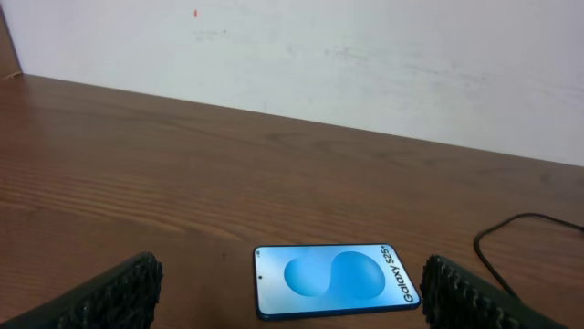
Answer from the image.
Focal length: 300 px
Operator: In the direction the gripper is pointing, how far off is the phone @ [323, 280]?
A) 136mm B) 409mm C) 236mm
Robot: A)
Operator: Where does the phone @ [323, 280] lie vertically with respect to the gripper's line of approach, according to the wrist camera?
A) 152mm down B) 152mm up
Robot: A)
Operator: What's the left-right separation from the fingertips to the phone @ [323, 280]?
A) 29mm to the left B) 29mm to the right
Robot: B)
